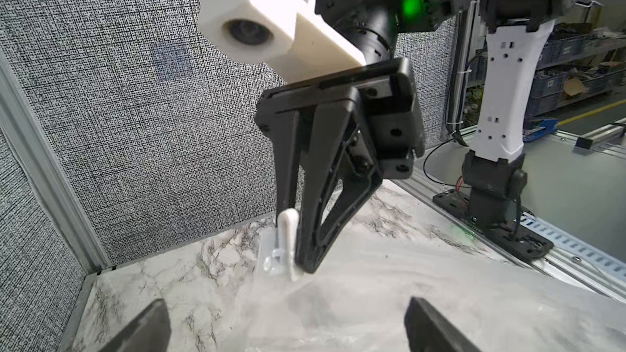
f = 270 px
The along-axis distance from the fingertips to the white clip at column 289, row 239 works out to 0.04m.
